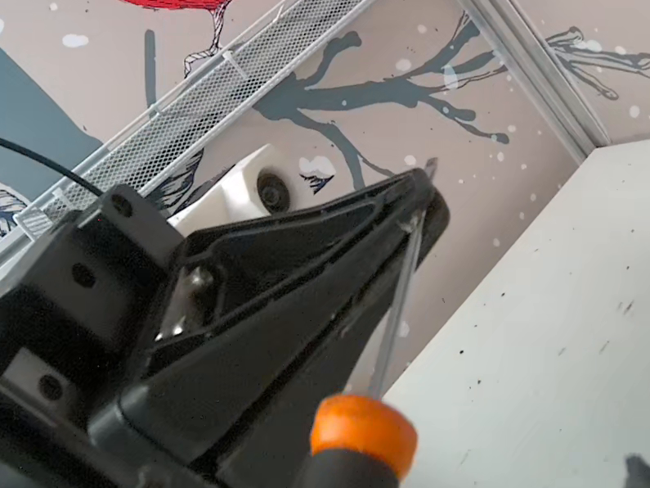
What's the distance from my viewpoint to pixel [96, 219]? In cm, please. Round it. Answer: Around 16 centimetres
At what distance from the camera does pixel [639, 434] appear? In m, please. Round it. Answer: Around 0.32 metres
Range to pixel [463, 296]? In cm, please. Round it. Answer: Around 70 centimetres
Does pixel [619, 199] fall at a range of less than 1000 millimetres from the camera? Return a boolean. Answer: True
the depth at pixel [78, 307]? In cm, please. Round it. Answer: Around 15 centimetres
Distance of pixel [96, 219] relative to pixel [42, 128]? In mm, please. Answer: Around 524 millimetres
